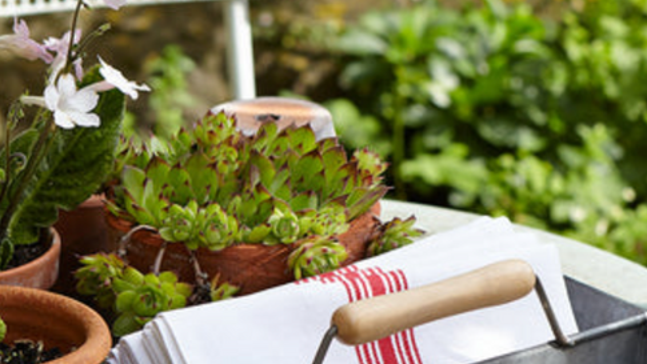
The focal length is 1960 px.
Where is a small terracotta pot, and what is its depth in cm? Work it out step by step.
Location: (232, 258)
Endpoints: (112, 247), (366, 250)
Span in pixels = sqrt((366 - 112)^2 + (250 - 247)^2) = 254 px
True span ≈ 16.8 cm
Distance from the camera = focal length * true span / span in pixels = 1960 * 16.8 / 254 = 129.6 cm
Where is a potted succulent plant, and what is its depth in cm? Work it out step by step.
Location: (234, 215)
Endpoints: (84, 258), (380, 180)
Span in pixels = sqrt((380 - 84)^2 + (258 - 180)^2) = 306 px
True span ≈ 20.3 cm
Distance from the camera = focal length * true span / span in pixels = 1960 * 20.3 / 306 = 130.0 cm
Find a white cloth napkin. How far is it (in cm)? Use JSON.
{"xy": [292, 322], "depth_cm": 123.4}
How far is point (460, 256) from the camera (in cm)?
130.7
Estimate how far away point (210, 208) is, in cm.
127.7
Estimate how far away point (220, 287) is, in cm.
128.6
